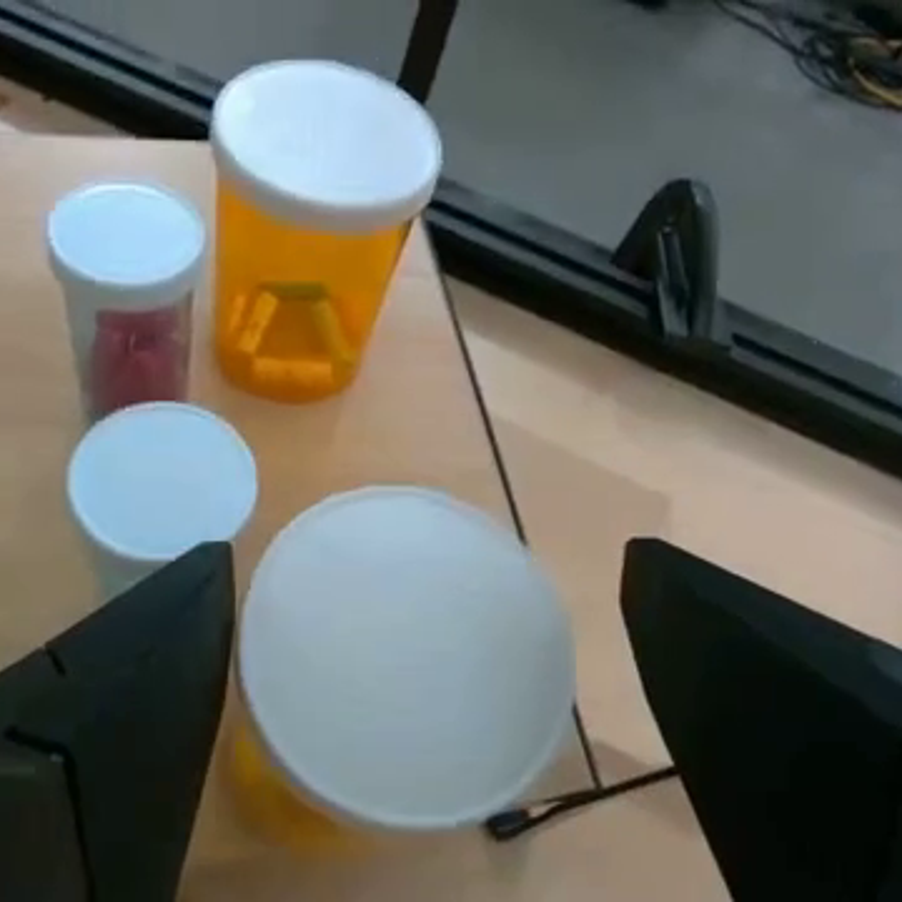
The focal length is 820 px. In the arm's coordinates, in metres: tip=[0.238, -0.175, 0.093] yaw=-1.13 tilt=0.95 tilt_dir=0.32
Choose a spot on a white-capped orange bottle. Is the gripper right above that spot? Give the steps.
White-capped orange bottle: at (389, 665)
Spot straight below the gripper: (446, 583)
Error right in the image ≈ -0.008 m
Error up in the image ≈ -0.012 m
Image right, in the arm's axes = (cos(yaw), sin(yaw)) = (cos(-1.13), sin(-1.13)) = (0.427, -0.904)
Image up, in the arm's axes = (-sin(yaw), cos(yaw)) = (0.904, 0.427)
Move = error right × image right + error up × image up = -0.008 × (0.427, -0.904) + (-0.012) × (0.904, 0.427) = (-0.014, 0.002) m
Goal = tip + move = (0.238, -0.175) + (-0.014, 0.002) = (0.224, -0.173) m
Distance to move = √((-0.014)² + 0.002²) = 0.014 m
Lined up (within 0.02 m)? 0.014 < 0.02, so yes
